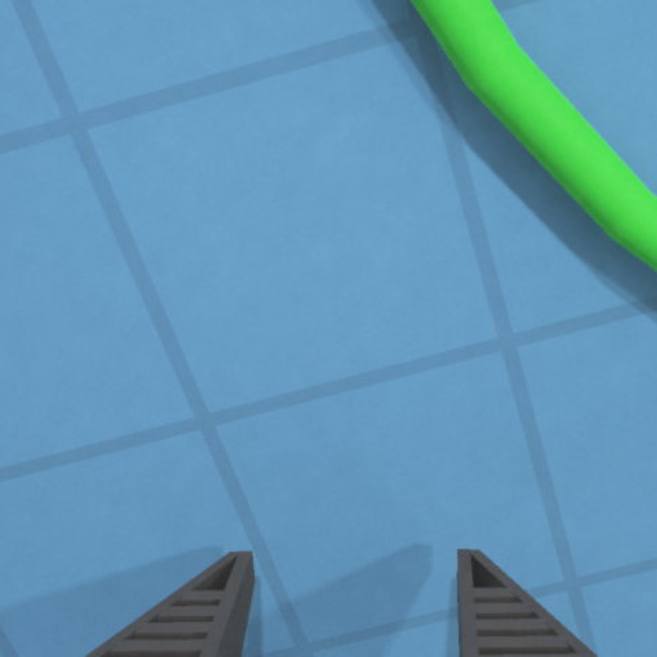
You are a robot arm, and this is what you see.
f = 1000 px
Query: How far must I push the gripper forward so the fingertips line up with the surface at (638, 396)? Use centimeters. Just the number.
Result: 0.8
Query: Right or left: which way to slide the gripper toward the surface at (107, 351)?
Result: left
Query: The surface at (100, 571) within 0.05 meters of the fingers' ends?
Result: yes
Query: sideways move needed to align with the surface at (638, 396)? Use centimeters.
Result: 3.7 right
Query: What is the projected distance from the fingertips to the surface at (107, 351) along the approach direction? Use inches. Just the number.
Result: 0.2
